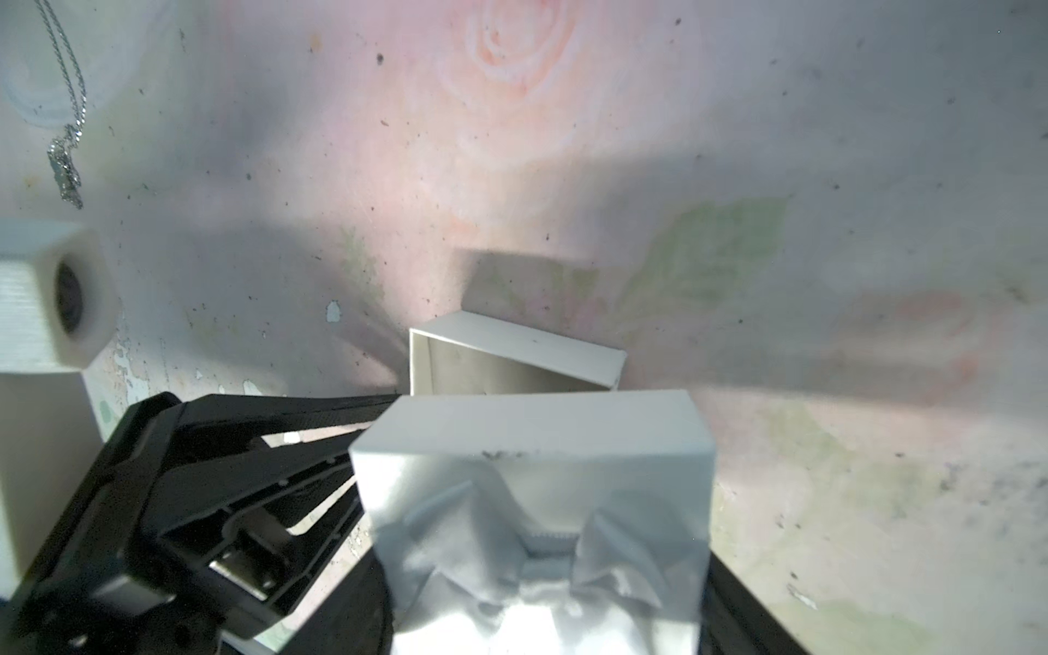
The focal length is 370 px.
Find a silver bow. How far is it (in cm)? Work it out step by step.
Position in the image: (609, 578)
Endpoints: (377, 553), (701, 582)
Span in the image = √((701 - 377)² + (582 - 553)²) = 325 px
Real span ≈ 6.5 cm
Distance = focal length × real span / span in the image = 370 × 6.5 / 325 = 7.4 cm
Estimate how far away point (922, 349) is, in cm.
10.3
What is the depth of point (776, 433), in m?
0.123
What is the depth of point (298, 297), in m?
0.193
